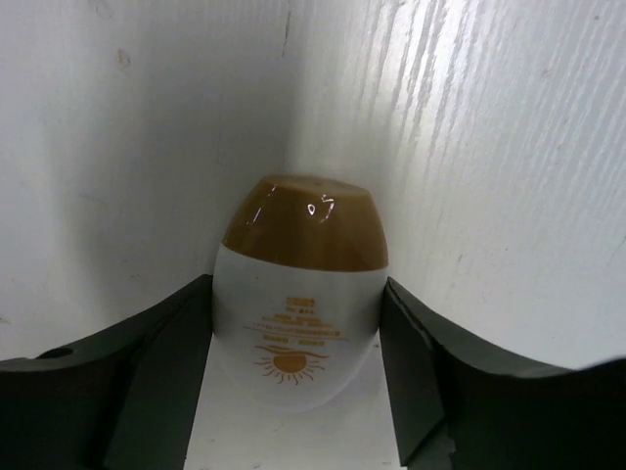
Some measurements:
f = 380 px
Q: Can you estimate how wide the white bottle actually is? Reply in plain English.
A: 58 mm, roughly.
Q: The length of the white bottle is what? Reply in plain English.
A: Maybe 83 mm.
